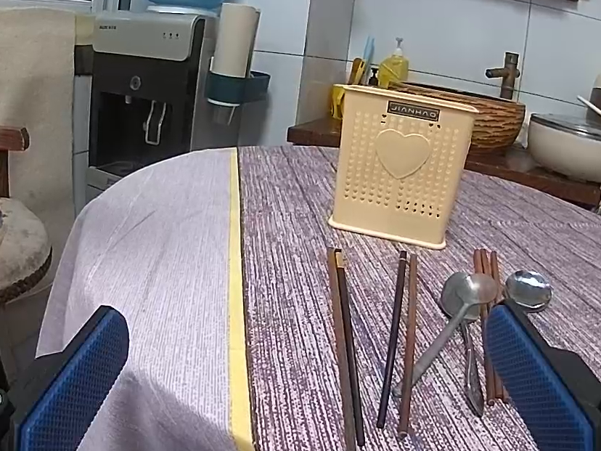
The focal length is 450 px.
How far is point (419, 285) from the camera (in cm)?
38.3
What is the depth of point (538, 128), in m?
0.96
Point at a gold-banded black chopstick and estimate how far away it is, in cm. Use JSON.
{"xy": [400, 274], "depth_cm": 38.8}
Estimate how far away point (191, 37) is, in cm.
90.1
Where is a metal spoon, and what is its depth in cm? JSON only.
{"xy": [525, 287], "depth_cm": 35.4}
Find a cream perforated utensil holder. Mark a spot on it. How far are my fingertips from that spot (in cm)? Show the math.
Where the fingertips would meet: pixel (306, 295), depth ≈ 13.1 cm
Cream perforated utensil holder: pixel (404, 146), depth ≈ 44.5 cm
Ahead = object depth - fingertip depth = 44.5 - 13.1 = 31.4 cm
Right of the fingertips ≈ 10.0 cm
Down from the fingertips ≈ -6.8 cm
Straight-line distance = √(ahead² + right² + down²) = √(31.4² + 10.0² + (-6.8)²) = 33.6 cm
